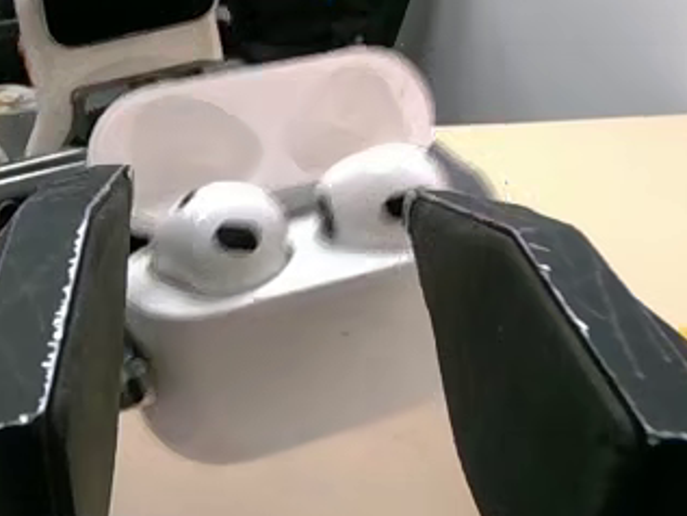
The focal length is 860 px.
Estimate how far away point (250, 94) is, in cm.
17.5
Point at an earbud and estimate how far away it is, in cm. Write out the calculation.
Location: (219, 241)
Edge pixels: (152, 239), (287, 239)
Size in pixels = 287 - 152 = 135 px
Real size ≈ 2.4 cm
Depth = focal length × real size / size in pixels = 860 × 2.4 / 135 = 15.3 cm
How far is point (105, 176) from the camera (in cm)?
8.6
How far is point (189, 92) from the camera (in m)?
0.169
